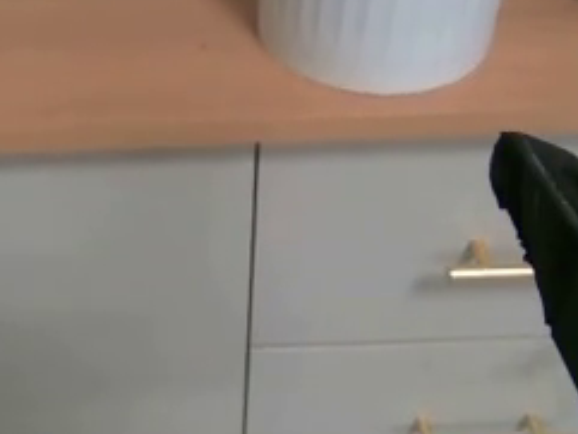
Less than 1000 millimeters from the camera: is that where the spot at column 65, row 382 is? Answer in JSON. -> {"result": true}
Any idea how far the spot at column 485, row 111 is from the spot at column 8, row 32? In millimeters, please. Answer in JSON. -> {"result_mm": 256}
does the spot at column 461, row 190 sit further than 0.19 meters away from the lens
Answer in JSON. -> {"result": true}
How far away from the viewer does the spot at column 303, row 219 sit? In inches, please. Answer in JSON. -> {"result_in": 18.0}
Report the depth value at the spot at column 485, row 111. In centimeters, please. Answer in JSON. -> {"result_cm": 40.3}
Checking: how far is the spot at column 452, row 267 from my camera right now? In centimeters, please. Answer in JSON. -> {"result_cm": 50.5}
